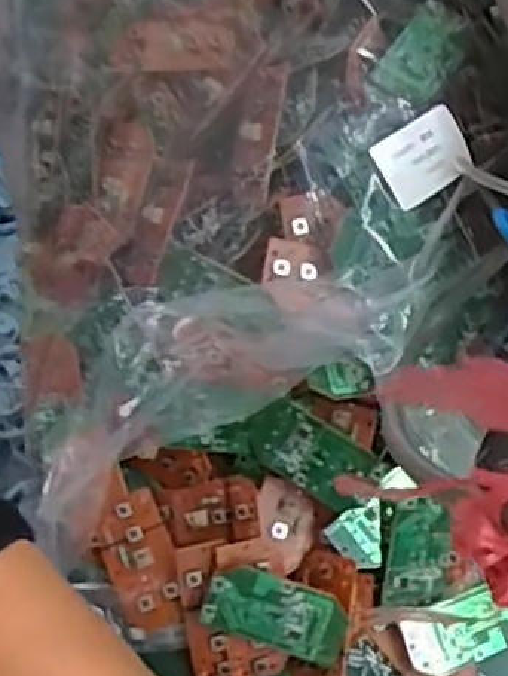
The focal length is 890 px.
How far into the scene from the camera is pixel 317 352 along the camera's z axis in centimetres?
34.3

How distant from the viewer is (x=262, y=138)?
1.273 feet

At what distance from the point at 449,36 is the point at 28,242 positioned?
0.226 meters

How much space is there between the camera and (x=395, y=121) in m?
0.359

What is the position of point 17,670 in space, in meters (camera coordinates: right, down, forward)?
(-0.082, 0.117, 0.326)

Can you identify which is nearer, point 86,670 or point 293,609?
point 86,670

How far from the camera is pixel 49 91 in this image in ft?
1.433

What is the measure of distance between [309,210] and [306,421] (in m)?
0.090

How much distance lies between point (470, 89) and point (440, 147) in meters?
0.035

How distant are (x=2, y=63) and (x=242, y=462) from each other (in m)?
0.233

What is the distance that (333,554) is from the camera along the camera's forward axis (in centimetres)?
38.3

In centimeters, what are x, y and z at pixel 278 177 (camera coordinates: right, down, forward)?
(1.1, -7.1, 39.5)

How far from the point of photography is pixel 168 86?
44.6 centimetres

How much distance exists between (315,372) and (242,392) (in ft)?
0.140

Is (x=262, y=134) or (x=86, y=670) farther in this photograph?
(x=262, y=134)

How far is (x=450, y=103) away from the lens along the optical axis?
1.207ft

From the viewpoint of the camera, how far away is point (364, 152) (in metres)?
0.367

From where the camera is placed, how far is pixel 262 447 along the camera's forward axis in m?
0.392

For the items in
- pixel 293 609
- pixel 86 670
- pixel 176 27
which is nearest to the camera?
pixel 86 670

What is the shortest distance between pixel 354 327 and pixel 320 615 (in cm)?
12.8

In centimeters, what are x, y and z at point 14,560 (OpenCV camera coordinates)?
(-8.9, 8.3, 34.8)

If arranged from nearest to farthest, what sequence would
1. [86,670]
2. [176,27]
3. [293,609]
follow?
1. [86,670]
2. [293,609]
3. [176,27]
